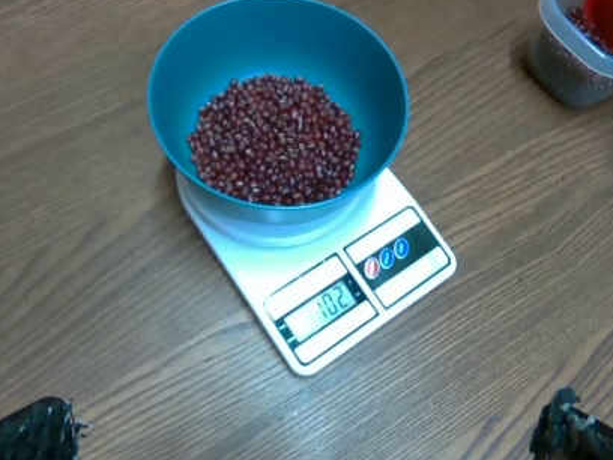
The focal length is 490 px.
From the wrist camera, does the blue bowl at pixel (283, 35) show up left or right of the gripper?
left

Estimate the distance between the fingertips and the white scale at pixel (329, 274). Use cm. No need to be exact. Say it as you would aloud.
twenty-six centimetres

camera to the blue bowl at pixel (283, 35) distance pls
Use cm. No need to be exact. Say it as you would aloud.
thirty-six centimetres

